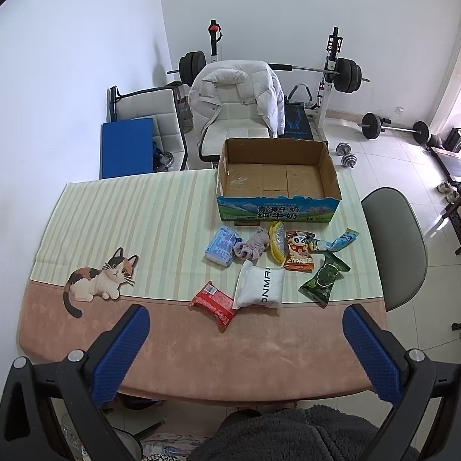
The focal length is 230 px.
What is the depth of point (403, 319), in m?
1.151
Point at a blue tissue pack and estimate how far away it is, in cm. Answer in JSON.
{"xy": [219, 244], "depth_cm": 60.3}
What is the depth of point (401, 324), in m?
1.135
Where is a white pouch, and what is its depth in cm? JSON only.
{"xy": [261, 285], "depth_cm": 54.9}
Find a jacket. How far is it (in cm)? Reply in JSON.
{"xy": [266, 95], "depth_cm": 129.0}
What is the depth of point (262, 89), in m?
1.271
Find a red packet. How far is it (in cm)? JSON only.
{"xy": [213, 307], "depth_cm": 52.9}
